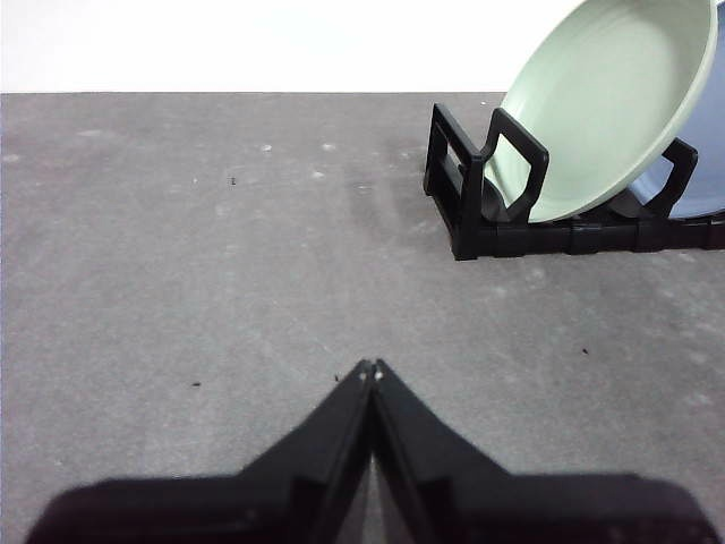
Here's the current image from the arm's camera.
At what distance from the camera does the green plate at pixel (612, 102) appear? Don't use digits.
Answer: three hundred seventy-eight millimetres
The surface at (647, 249) or the surface at (535, 385), which one's closer?
Answer: the surface at (535, 385)
What distance is the surface at (289, 166) from the camera at? Don't use digits.
Answer: four hundred ninety millimetres
What's the depth to the surface at (45, 175)? Don't use digits.
Answer: four hundred fifty millimetres
Checking: how far is the surface at (691, 223) from my camera right now? Don't use digits.
Answer: three hundred eighty-eight millimetres
How much farther into the scene does the surface at (203, 185) lie than the surface at (426, 421)? Don't use digits.
Answer: three hundred fifty-four millimetres
From the green plate at pixel (612, 102), how far is the surface at (426, 421)? Don't use digits.
Answer: three hundred sixty-one millimetres
